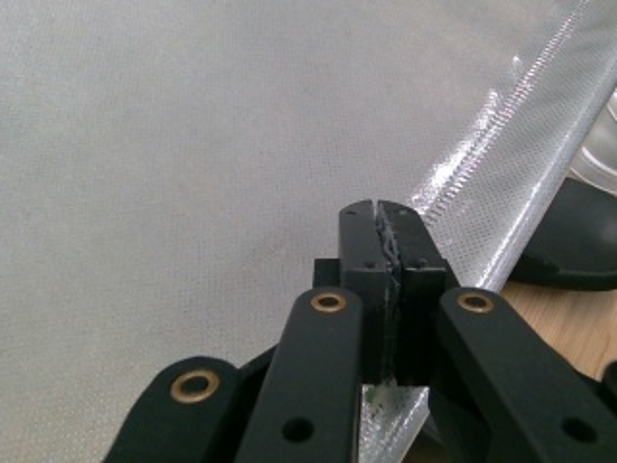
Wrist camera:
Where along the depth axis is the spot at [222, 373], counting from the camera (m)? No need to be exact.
Approx. 0.06 m.
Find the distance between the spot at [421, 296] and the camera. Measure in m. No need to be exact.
Approx. 0.08 m.
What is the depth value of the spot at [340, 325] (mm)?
Approx. 70 mm.
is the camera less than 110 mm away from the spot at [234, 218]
No.
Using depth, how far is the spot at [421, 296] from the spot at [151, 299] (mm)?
Approx. 94 mm.
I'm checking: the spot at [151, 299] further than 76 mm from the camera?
Yes.
